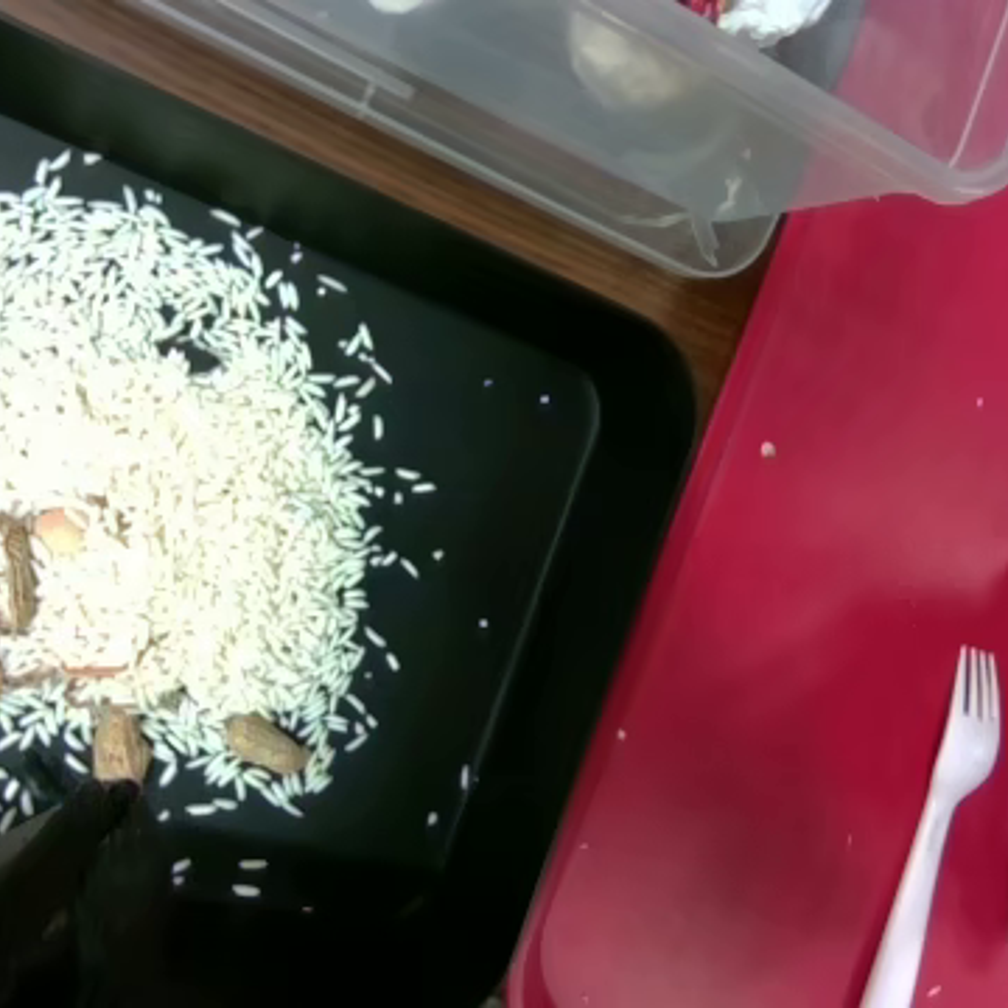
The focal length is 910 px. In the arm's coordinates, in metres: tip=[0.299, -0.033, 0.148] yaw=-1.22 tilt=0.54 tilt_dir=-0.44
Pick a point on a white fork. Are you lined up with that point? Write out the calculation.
White fork: at (973, 729)
Going straight down, the gripper lands at: (370, 585)
Error right in the picture ≈ 0.211 m
Error up in the picture ≈ -0.066 m
Picture right, in the arm's axes = (cos(yaw), sin(yaw)) = (cos(-1.22), sin(-1.22)) = (0.344, -0.939)
Picture up, in the arm's axes = (-sin(yaw), cos(yaw)) = (0.939, 0.344)
Move = error right · picture right + error up · picture up = 0.211 · (0.344, -0.939) + (-0.066) · (0.939, 0.344) = (0.011, -0.221) m
Target = tip + move = (0.299, -0.033) + (0.011, -0.221) = (0.310, -0.254) m
Length of the move = √(0.011² + (-0.221)²) = 0.221 m
Lined up (within 0.02 m)? 0.221 ≥ 0.02, so no
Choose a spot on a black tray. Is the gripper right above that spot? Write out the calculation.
Black tray: at (561, 466)
Going straight down, the gripper lands at: (370, 585)
Error right in the picture ≈ 0.053 m
Error up in the picture ≈ 0.031 m
Picture right, in the arm's axes = (cos(yaw), sin(yaw)) = (cos(-1.22), sin(-1.22)) = (0.344, -0.939)
Picture up, in the arm's axes = (-sin(yaw), cos(yaw)) = (0.939, 0.344)
Move = error right · picture right + error up · picture up = 0.053 · (0.344, -0.939) + 0.031 · (0.939, 0.344) = (0.047, -0.039) m
Target = tip + move = (0.299, -0.033) + (0.047, -0.039) = (0.346, -0.072) m
Length of the move = √(0.047² + (-0.039)²) = 0.061 m
Lined up (within 0.02 m)? 0.061 ≥ 0.02, so no
